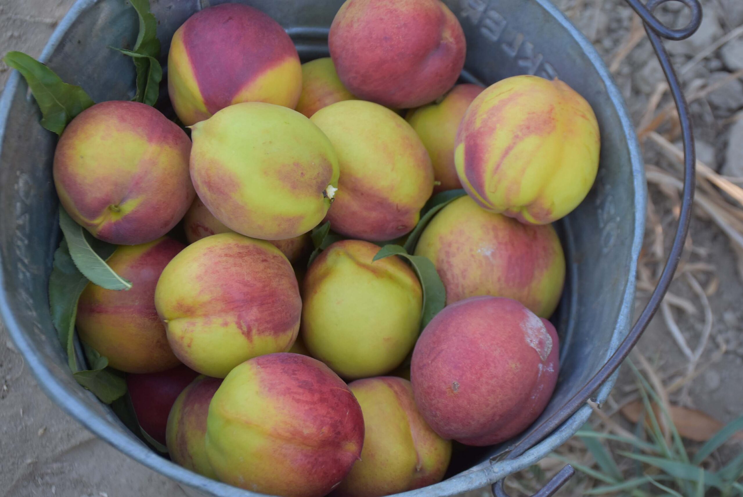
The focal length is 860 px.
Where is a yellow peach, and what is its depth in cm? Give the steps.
Position in the image: (529, 149)
Edges: (520, 220), (535, 76)
Size in pixels = sqrt((535 - 520)**2 + (220 - 76)**2) = 145 px
Actual size ~ 6.6 cm
Distance = focal length * actual size / size in pixels = 860 * 6.6 / 145 = 39.1 cm
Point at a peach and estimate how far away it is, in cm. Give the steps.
Position in the image: (484, 370)
Edges: (429, 424), (536, 317)
Size in pixels = sqrt((536 - 429)**2 + (424 - 317)**2) = 151 px
Actual size ~ 6.6 cm
Distance = focal length * actual size / size in pixels = 860 * 6.6 / 151 = 37.6 cm
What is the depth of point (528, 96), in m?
0.395
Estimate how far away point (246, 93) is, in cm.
40.1
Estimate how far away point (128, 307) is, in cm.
38.7
